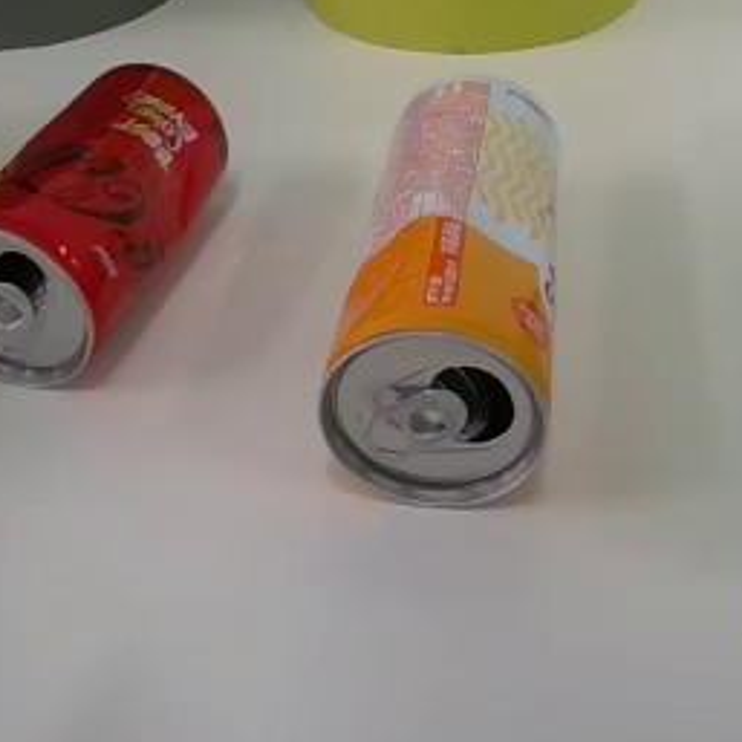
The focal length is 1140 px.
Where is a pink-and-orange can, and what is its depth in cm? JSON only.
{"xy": [451, 295], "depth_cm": 25.4}
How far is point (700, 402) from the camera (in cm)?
29.5
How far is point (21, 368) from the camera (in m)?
0.316
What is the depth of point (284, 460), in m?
0.287
